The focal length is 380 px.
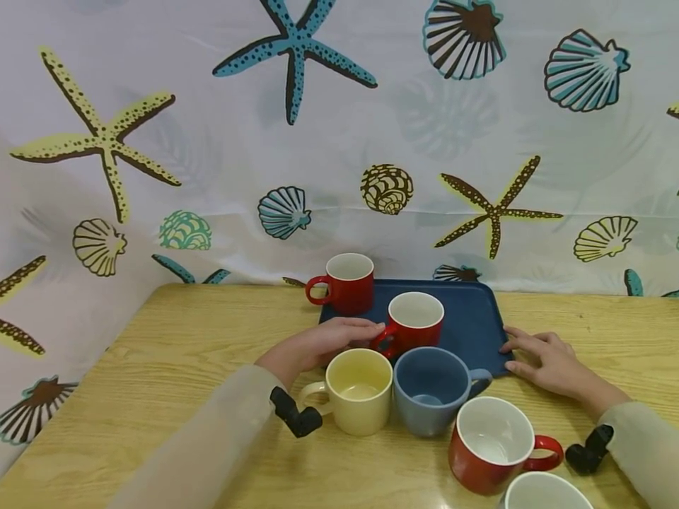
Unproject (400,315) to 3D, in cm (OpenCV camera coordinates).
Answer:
(8.6, 9.5, 52.0)

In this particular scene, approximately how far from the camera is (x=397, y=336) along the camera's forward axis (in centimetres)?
54.1

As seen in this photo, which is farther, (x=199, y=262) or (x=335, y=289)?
(x=199, y=262)

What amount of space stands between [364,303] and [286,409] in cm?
29.5

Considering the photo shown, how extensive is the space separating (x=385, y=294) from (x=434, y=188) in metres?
0.246

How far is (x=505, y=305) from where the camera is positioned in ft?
2.143

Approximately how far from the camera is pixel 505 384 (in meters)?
0.529

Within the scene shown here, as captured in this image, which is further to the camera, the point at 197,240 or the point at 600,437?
the point at 197,240

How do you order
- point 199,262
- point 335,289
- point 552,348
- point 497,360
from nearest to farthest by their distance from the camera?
point 552,348
point 497,360
point 335,289
point 199,262

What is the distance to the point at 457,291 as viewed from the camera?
2.215 feet

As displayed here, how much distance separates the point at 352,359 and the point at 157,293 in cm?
46.4

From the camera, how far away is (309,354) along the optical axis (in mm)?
461

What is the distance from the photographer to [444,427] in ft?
1.453

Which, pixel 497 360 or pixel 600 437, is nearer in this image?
pixel 600 437

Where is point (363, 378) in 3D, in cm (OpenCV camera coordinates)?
(3.2, 18.0, 48.9)

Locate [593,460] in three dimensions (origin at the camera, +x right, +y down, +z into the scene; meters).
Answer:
(0.288, 0.260, 0.402)

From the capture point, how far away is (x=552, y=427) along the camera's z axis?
1.503 ft

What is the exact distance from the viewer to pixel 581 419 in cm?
46.8

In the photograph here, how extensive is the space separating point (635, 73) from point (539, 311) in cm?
41.5

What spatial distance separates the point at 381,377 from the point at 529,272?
1.212ft

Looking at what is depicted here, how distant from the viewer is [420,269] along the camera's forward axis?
0.692m

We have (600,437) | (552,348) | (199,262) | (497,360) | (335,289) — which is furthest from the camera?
(199,262)

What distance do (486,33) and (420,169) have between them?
19.9 cm
